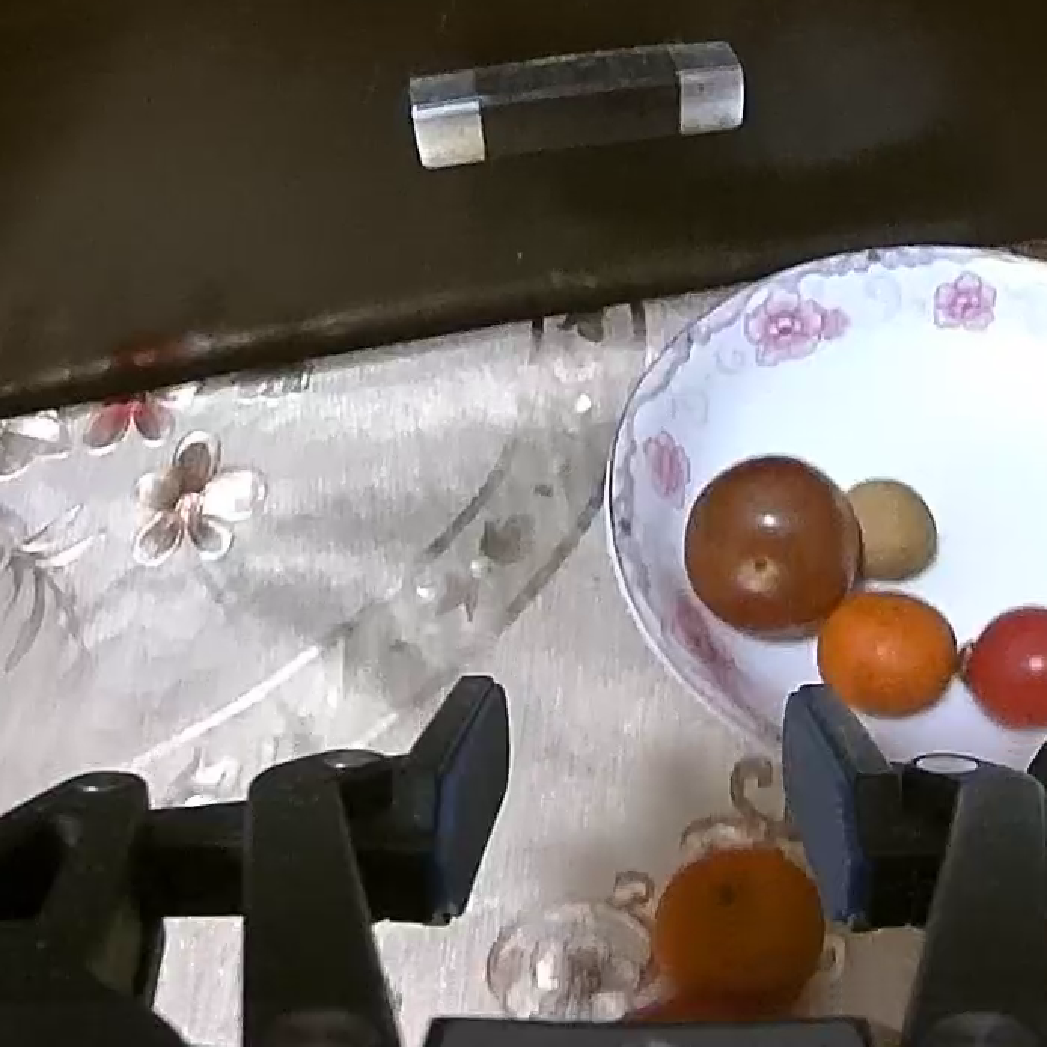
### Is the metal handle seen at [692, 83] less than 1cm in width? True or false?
false

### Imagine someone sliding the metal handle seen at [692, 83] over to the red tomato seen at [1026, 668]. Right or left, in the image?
right

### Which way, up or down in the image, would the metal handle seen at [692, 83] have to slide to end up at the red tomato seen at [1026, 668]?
down

